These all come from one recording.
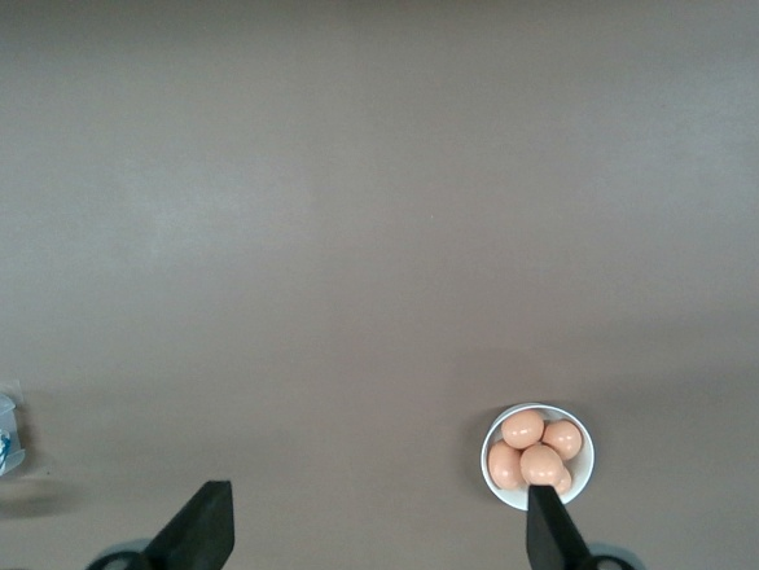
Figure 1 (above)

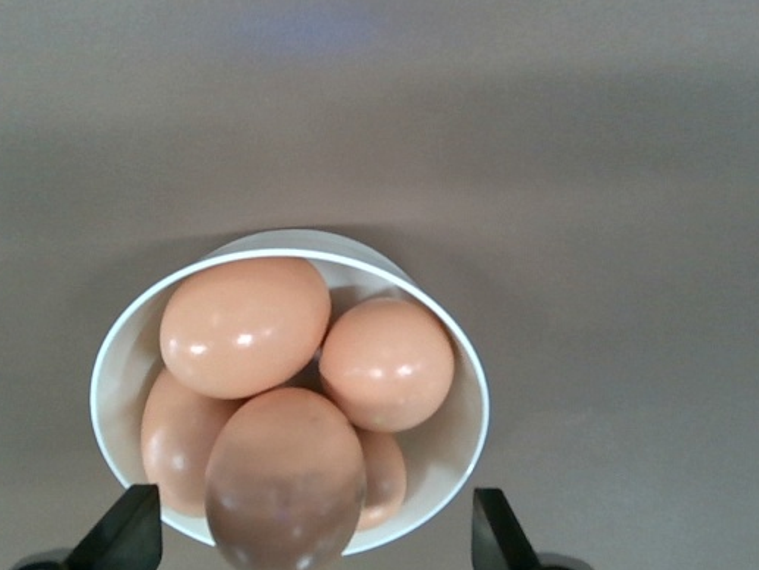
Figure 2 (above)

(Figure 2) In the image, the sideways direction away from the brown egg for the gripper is right.
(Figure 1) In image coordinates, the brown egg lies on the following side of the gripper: right.
